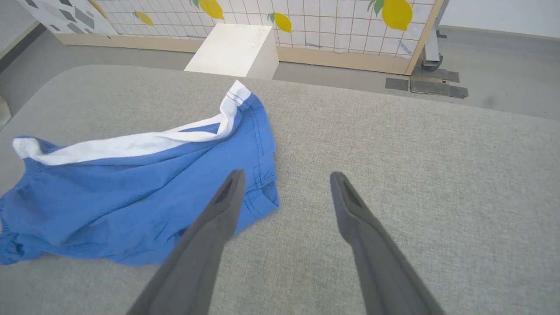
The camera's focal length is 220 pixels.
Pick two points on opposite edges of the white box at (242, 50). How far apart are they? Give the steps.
Physical size ≈ 26.8 cm
Edges: (200, 47), (276, 53)
Size in pixels = √((276 − 200)² + (53 − 47)²) = 76 px
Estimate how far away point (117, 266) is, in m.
0.196
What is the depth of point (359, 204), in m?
0.086
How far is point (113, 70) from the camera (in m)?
0.384
